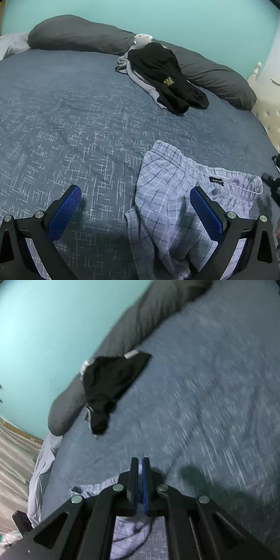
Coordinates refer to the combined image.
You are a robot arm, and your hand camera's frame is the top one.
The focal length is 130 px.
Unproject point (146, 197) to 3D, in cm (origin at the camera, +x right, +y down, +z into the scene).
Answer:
(0.8, 6.0, 13.0)

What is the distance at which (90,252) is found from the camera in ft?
0.30

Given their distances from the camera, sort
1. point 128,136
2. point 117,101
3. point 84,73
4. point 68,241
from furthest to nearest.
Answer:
point 84,73
point 117,101
point 128,136
point 68,241

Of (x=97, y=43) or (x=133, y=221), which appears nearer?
(x=133, y=221)

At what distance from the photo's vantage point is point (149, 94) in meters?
0.38

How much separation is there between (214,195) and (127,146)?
0.524 ft

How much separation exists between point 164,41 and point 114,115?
936mm

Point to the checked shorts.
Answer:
[169,194]

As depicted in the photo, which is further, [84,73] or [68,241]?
[84,73]

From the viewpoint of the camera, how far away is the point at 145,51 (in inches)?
19.40

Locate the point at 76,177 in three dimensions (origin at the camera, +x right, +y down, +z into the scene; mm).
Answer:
(-75, 44, 140)

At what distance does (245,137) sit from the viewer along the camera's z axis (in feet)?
1.61

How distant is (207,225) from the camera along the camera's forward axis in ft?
0.22

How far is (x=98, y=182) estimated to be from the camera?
0.15 metres

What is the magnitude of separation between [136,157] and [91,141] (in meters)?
0.07

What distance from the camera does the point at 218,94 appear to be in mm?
793

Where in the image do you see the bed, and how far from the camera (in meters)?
(59,112), 0.205 meters

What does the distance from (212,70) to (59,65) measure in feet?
2.96

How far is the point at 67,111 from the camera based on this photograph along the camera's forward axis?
0.707 ft
